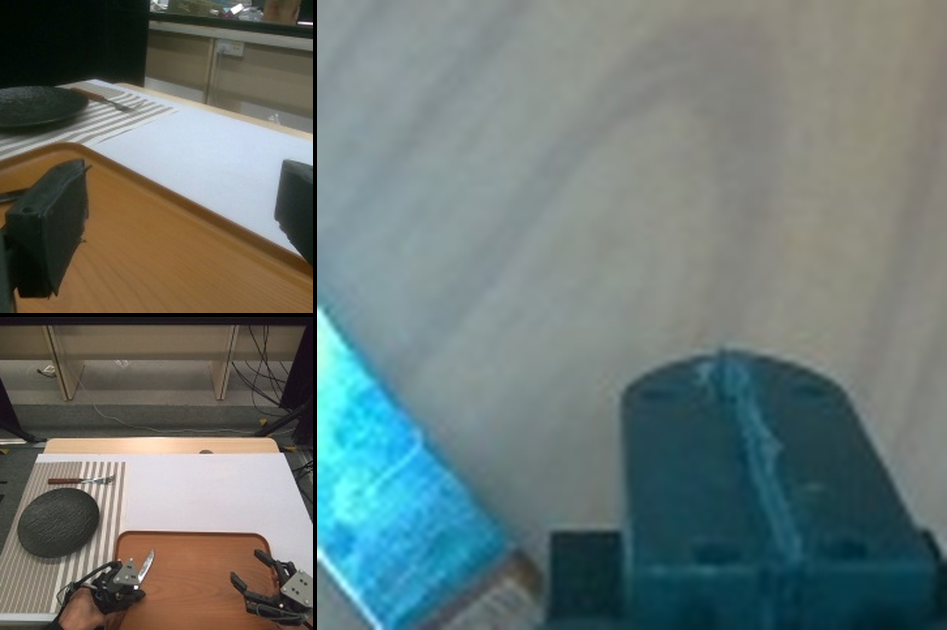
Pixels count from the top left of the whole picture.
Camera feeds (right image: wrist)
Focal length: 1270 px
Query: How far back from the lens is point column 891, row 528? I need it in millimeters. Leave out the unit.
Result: 77
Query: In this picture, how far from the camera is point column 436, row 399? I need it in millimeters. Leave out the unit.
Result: 119
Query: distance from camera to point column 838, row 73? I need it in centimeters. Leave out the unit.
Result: 13.5
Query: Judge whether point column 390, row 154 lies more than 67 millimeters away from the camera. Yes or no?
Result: Yes
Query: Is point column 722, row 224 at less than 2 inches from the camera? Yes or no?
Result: No
